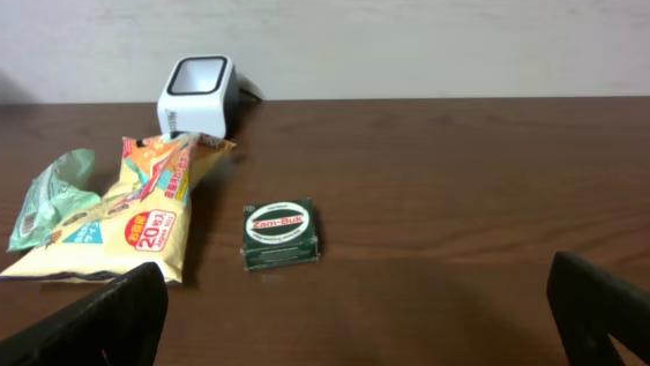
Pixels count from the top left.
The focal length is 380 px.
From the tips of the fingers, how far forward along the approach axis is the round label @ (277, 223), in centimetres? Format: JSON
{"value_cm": 20.0}

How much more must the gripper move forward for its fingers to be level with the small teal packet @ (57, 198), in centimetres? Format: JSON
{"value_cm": 22.4}

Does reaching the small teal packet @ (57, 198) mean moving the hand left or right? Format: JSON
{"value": "left"}

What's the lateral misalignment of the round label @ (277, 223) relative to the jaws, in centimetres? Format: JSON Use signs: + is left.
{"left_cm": 6.4}

